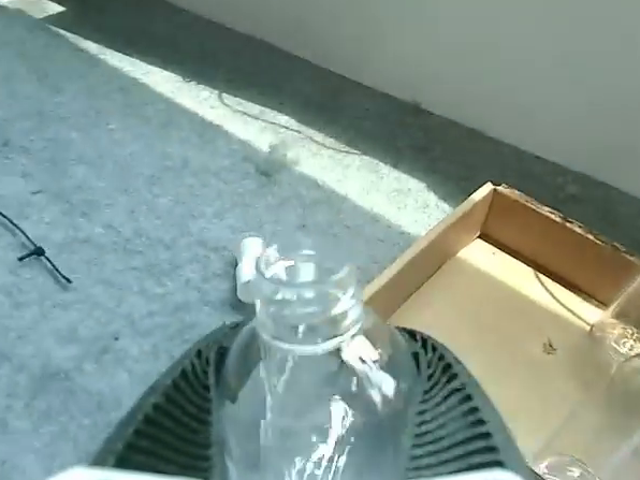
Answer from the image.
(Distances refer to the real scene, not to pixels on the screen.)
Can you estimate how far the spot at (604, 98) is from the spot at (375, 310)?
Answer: Somewhere around 25.9 centimeters.
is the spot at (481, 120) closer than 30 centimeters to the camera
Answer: nope
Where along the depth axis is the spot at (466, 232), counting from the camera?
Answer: 30.7 centimeters or so.
